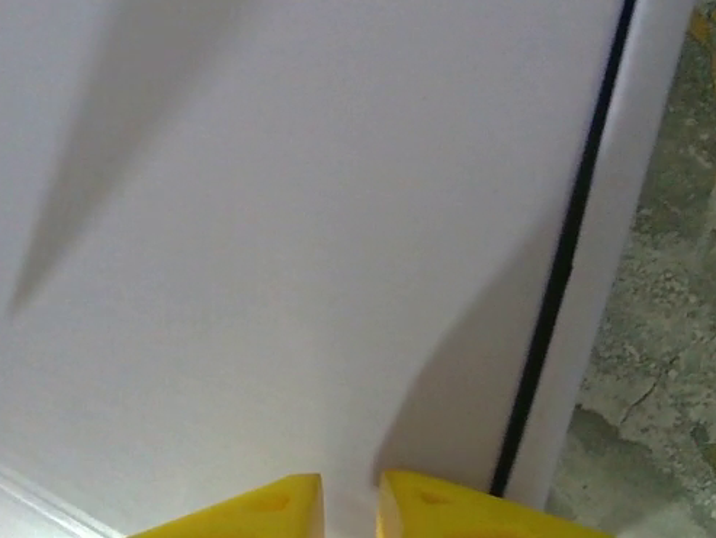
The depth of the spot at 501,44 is 4.2 inches.
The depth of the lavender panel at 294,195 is 4.6 inches.
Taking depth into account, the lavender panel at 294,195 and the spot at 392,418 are 1.9 inches apart.
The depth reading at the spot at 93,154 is 5.2 inches.
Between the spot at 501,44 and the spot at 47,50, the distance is 4.2 inches.
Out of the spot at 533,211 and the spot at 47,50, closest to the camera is the spot at 533,211.
